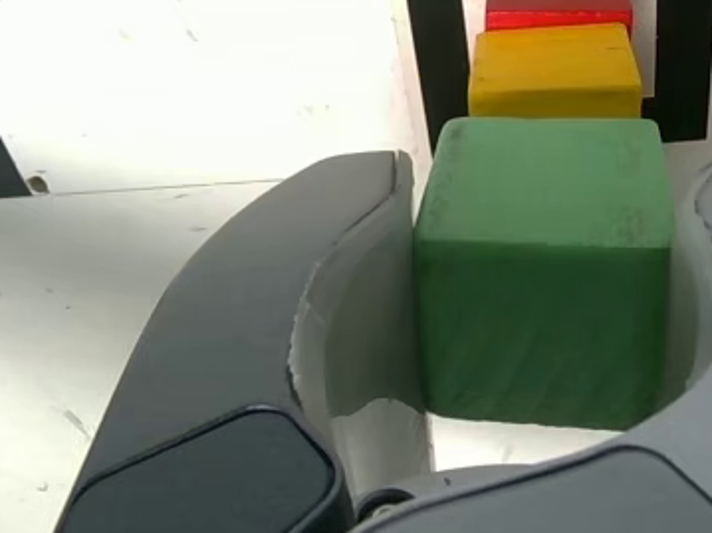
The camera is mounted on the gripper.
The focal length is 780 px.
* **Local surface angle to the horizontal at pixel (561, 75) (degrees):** 86 deg
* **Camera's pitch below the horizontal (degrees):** 50 deg
